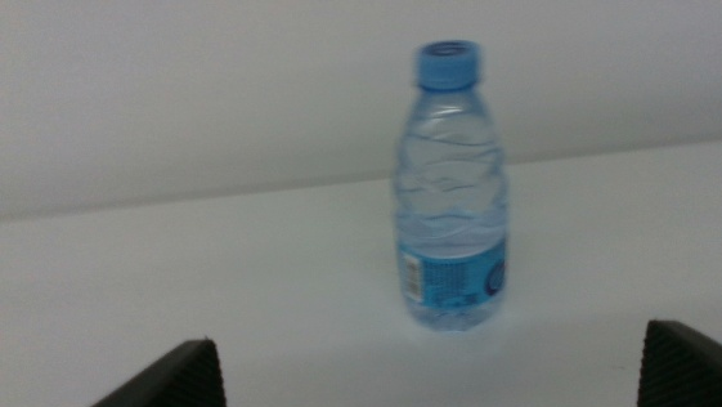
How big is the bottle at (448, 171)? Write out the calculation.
Physical span ≈ 15.9 cm
Endpoints: (444, 41), (455, 330)
Span in pixels = √((455 − 444)² + (330 − 41)²) = 289 px
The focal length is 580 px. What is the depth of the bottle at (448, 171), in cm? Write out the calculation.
Depth = focal length × physical span / span in pixels = 580 × 15.9 / 289 = 31.9 cm
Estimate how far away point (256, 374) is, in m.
0.352
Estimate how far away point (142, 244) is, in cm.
48.1
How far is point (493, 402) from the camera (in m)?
0.321
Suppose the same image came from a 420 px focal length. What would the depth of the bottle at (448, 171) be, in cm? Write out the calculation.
Depth = focal length × physical span / span in pixels = 420 × 15.9 / 289 = 23.1 cm
